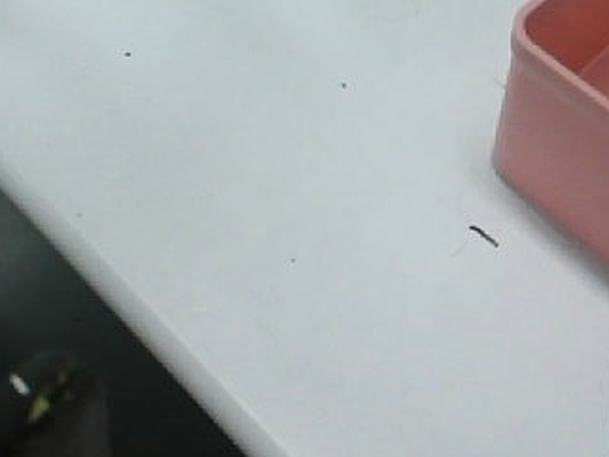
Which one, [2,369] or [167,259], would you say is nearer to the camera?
[167,259]

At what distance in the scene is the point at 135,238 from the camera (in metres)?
0.41

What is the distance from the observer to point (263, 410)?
0.38m

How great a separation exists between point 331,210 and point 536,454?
134 mm

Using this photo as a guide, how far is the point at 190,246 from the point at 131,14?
13.4 cm

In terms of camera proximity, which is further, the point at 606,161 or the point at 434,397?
the point at 434,397

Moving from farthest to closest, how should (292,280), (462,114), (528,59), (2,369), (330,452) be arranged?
(2,369) > (462,114) > (292,280) > (330,452) > (528,59)

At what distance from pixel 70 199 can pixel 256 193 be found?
8.2 centimetres

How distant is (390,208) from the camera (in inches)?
16.70

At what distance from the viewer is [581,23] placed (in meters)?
0.41

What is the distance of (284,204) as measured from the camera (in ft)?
1.39

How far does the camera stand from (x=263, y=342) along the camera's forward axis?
393mm

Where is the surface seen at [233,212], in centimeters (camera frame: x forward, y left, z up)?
(42.0, 3.2, 0.7)

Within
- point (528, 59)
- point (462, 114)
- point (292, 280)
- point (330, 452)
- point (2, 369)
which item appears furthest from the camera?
point (2, 369)

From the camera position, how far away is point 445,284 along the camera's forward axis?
0.41 m

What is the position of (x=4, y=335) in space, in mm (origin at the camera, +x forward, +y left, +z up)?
(1180, 369, -130)

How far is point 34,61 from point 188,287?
0.14 metres

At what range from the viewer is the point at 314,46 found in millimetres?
463

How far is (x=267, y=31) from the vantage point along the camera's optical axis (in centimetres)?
46.6

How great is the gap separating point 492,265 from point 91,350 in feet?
2.77

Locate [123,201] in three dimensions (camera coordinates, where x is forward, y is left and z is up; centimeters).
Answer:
(42.0, 8.1, 1.2)

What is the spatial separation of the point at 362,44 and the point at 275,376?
17.7 centimetres

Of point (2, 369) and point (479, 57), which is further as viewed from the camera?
point (2, 369)
